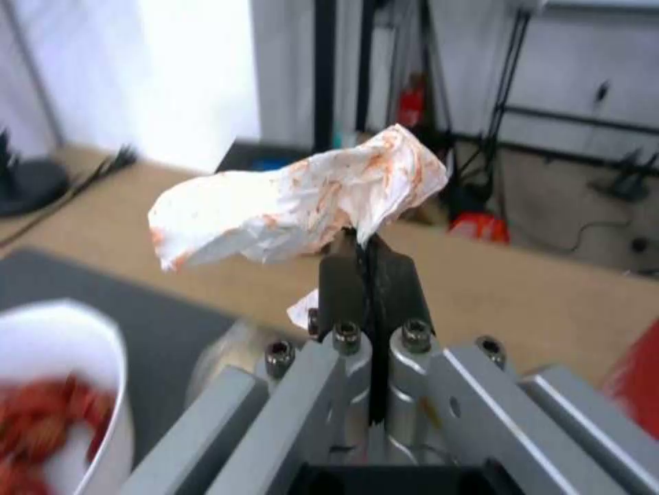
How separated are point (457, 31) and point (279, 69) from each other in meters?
2.242

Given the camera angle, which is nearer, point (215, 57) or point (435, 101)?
point (215, 57)

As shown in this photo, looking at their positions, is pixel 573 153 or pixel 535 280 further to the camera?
pixel 573 153

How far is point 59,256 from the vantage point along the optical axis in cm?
57.1

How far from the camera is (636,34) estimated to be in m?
2.213

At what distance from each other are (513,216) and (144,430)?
227.2 cm

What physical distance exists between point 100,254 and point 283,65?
17.88 inches

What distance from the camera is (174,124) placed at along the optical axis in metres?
0.720

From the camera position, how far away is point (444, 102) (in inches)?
100.64

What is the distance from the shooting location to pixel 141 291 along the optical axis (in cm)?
52.8

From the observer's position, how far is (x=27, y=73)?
721 mm

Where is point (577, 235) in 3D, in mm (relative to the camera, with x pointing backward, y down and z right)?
(-2051, -72, 1532)

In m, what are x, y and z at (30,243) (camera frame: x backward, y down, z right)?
(-0.590, -0.011, -0.534)

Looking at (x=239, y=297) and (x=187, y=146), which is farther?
(x=187, y=146)

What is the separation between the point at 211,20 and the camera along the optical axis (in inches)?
23.56

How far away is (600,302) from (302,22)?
0.731m

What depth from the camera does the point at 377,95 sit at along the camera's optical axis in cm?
172.0

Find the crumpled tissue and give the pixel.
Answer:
(295, 199)
